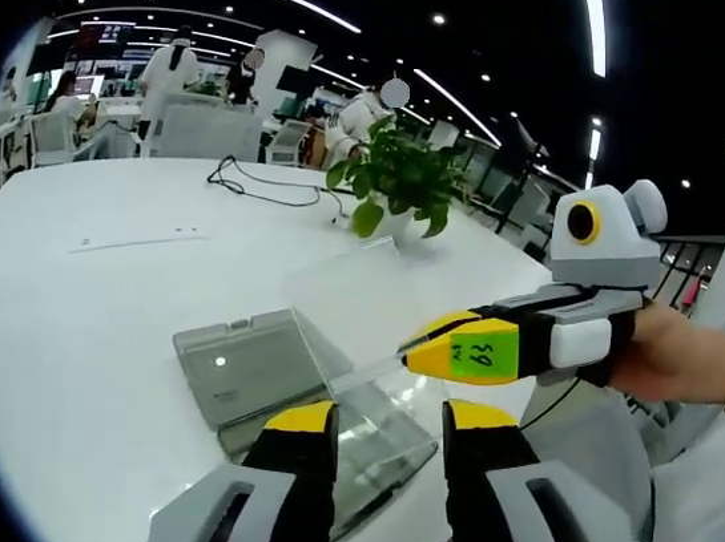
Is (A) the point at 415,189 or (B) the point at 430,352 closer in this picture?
(B) the point at 430,352

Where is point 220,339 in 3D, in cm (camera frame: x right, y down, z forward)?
(-15.3, 7.1, 26.6)

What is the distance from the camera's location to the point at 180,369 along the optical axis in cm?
23.5

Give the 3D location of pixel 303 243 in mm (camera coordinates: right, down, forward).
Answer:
(-122, -57, 576)

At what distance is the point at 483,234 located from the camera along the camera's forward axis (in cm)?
145.3

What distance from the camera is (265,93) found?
149.39 inches

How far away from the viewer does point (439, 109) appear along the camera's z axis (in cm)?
475.5

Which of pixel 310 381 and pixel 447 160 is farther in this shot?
pixel 447 160

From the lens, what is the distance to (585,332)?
0.092 metres

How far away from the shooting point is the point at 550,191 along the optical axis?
447.2cm

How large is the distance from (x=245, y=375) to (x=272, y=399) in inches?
1.46

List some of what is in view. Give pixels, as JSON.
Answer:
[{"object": "box", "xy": [355, 457]}]

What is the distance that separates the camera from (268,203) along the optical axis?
698 mm

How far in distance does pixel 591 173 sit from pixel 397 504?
228.56 inches

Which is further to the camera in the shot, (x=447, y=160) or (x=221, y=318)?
(x=447, y=160)

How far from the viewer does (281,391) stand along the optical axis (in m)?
0.240

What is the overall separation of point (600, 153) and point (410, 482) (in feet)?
17.693

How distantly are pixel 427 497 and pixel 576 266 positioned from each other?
247mm
